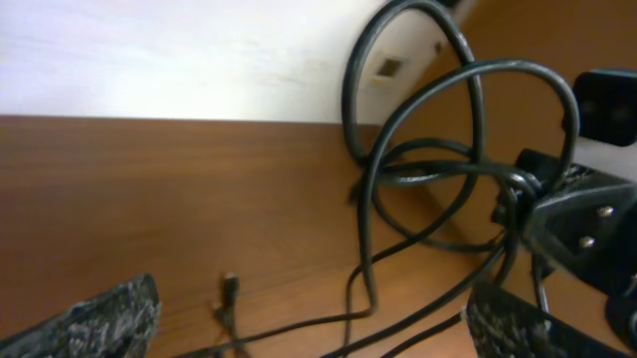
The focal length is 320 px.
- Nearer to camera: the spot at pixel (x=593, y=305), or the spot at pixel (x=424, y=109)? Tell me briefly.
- The spot at pixel (x=593, y=305), by the look of it.
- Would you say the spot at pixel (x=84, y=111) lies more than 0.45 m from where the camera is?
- Yes
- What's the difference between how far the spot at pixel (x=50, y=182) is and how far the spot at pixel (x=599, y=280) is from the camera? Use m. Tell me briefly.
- Around 0.291 m, I think.
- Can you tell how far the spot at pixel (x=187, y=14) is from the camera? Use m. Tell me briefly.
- About 0.531 m from the camera.
